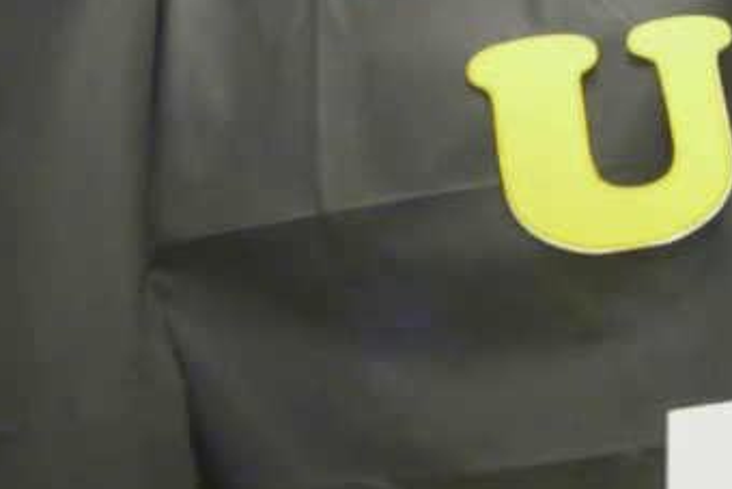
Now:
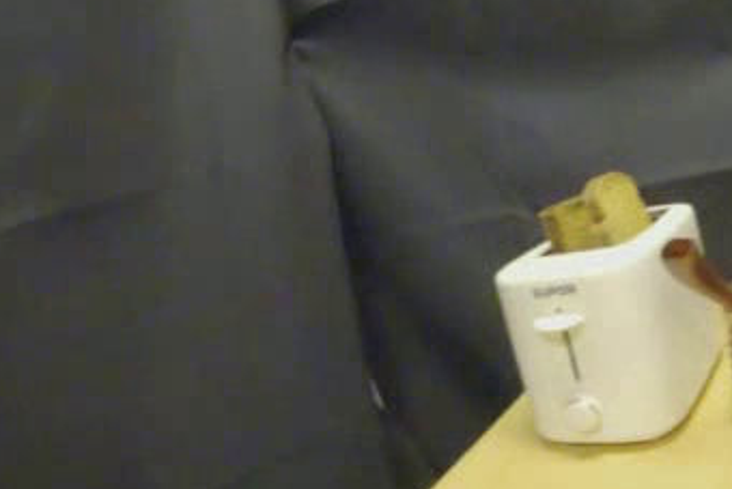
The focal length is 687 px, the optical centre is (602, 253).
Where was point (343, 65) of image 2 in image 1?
[200, 307]
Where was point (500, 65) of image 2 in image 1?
[358, 331]
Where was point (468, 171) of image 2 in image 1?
[322, 434]
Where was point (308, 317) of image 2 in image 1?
out of view
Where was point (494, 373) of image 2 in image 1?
out of view
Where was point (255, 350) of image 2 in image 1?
out of view
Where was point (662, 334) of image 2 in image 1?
out of view
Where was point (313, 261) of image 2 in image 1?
out of view
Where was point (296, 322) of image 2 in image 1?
out of view
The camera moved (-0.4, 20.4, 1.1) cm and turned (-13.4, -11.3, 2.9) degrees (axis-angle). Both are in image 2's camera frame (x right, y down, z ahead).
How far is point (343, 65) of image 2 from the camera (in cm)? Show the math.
In image 1: (200, 307)
Lens distortion: too large to triangulate
Depth ~ 90.1 cm
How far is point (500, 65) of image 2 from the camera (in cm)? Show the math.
In image 1: (358, 331)
Lens distortion: too large to triangulate
Depth ~ 86.9 cm
